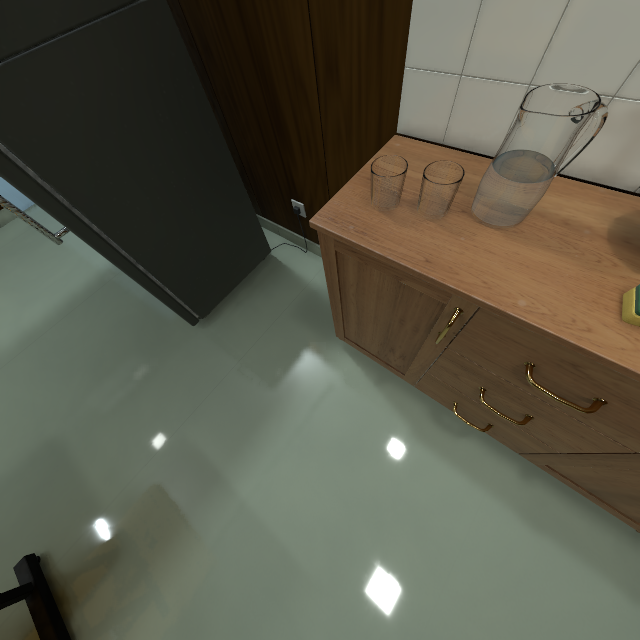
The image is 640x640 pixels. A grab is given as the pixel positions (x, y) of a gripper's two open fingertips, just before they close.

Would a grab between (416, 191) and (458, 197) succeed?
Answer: Yes

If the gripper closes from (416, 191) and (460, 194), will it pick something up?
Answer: Yes

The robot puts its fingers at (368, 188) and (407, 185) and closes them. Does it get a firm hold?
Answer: Yes

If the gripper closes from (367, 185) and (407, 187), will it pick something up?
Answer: Yes

